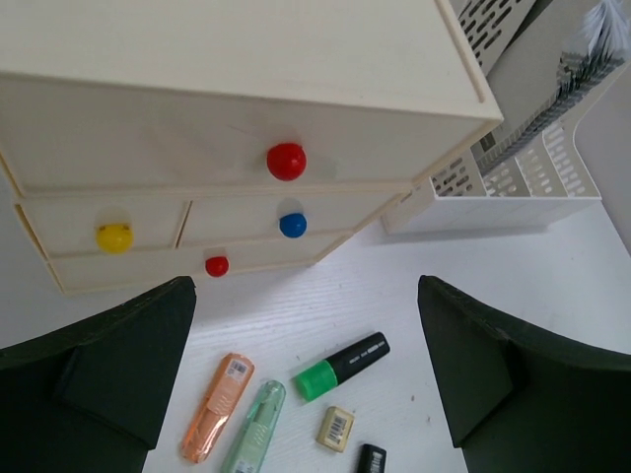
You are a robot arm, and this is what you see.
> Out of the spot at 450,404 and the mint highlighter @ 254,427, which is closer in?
The spot at 450,404.
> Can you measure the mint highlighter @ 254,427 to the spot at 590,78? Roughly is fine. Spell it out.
Forty-one centimetres.
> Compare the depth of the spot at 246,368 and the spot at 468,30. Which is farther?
The spot at 468,30.
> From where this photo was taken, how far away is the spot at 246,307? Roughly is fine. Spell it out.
Thirty-six centimetres.
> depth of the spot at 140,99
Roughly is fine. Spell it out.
Thirteen centimetres.
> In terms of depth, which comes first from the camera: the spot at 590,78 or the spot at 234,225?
The spot at 234,225.
